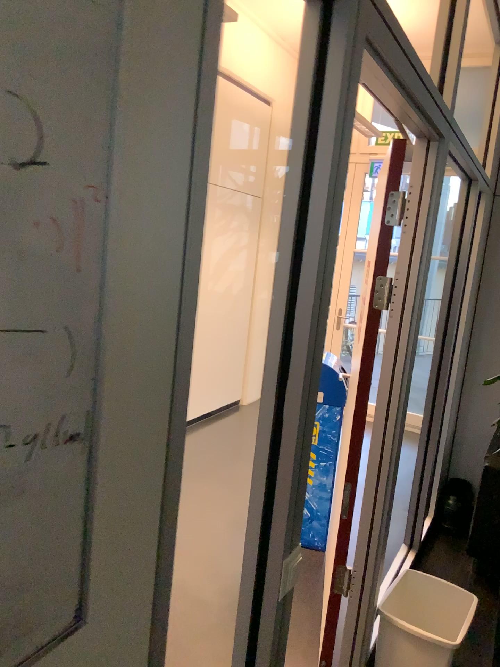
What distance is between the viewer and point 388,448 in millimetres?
2023

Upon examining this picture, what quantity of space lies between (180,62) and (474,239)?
8.77 ft

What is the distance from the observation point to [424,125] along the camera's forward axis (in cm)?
167

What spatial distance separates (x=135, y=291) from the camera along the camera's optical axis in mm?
568

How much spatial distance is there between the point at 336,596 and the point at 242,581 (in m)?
1.20

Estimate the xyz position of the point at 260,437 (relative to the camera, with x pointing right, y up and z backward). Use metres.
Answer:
(0.02, -0.23, -1.13)

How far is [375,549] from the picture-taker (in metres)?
2.09

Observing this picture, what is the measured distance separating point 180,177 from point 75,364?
0.24 meters

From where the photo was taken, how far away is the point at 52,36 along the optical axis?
1.35ft

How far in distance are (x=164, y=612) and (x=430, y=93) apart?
155 centimetres

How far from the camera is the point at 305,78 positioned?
103 centimetres

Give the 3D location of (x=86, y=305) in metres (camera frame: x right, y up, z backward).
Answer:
(-0.14, 0.02, -0.48)

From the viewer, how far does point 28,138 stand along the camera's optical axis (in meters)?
0.40

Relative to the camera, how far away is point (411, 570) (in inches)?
103

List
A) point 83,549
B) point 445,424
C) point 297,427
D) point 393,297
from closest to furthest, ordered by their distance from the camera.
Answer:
point 83,549, point 297,427, point 393,297, point 445,424

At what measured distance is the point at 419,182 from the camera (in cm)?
189

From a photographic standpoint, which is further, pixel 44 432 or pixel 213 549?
pixel 213 549

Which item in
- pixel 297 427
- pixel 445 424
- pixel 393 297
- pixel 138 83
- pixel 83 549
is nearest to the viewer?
pixel 138 83

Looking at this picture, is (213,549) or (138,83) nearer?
(138,83)

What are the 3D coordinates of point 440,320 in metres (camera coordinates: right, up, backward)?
(1.02, 0.03, -2.97)

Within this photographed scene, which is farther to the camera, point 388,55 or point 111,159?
point 388,55

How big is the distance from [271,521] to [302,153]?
72 centimetres

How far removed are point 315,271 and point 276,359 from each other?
187 mm
